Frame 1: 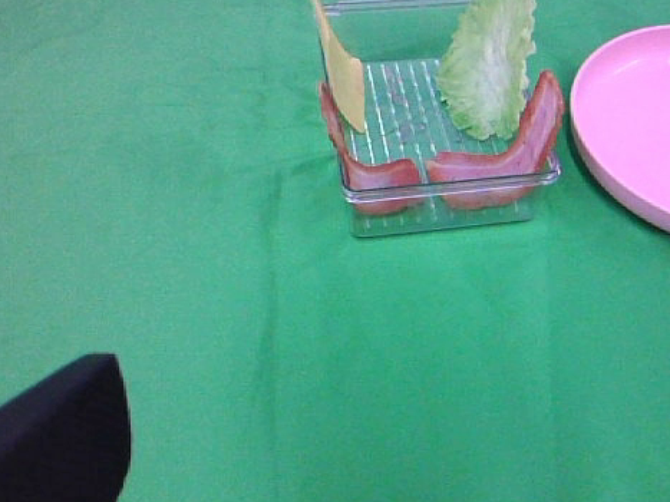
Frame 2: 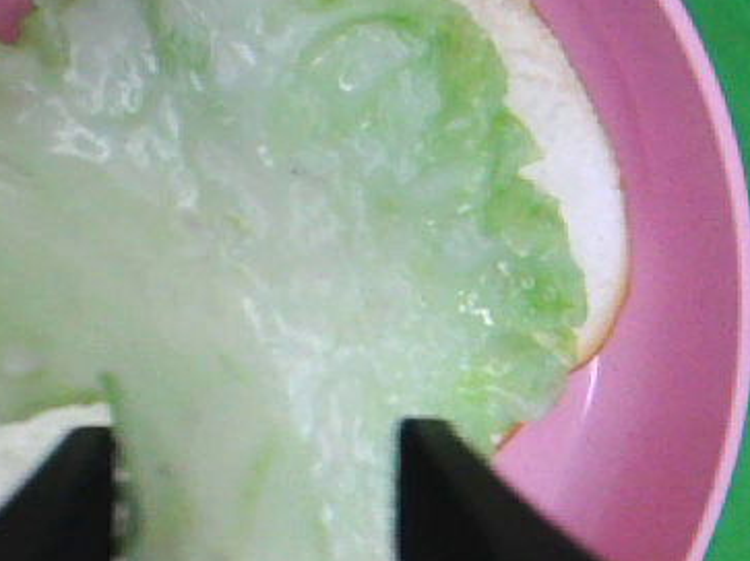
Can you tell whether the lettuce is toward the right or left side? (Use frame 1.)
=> Right
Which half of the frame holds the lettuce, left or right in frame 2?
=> Left
